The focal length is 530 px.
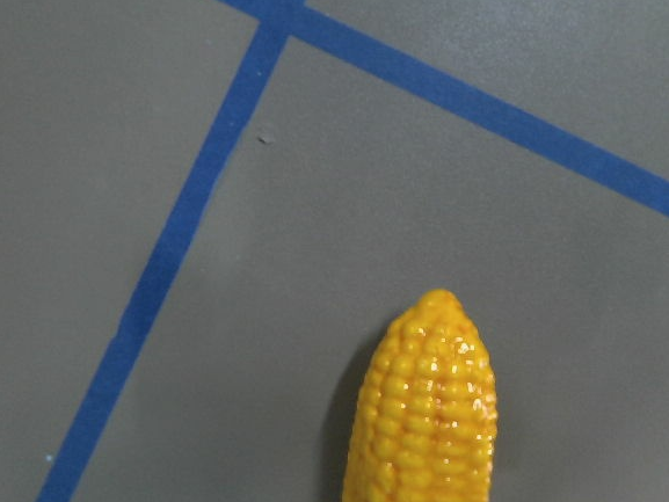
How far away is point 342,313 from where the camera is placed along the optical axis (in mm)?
170

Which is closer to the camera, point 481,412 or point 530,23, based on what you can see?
point 481,412

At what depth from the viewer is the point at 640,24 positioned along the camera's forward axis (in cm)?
16.5

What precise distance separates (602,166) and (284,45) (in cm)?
10.6

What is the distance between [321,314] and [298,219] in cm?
3.1

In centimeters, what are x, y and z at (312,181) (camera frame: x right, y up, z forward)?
(-0.7, 2.2, 16.7)

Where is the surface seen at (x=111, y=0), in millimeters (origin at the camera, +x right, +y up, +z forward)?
(-68, 77, 162)

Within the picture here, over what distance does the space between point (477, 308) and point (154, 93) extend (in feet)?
0.397

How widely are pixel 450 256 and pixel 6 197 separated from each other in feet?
0.460

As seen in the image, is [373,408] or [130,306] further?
[130,306]

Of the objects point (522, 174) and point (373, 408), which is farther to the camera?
point (522, 174)

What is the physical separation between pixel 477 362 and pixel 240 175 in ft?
0.291

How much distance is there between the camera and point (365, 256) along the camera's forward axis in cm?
16.9

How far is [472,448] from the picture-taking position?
13.5 centimetres

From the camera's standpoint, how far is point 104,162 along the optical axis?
166 mm

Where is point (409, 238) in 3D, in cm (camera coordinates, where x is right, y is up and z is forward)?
(2.4, 0.4, 16.8)

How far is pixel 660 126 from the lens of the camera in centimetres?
16.7

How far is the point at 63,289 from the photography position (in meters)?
0.168

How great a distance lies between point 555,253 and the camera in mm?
169

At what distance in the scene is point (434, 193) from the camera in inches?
6.60
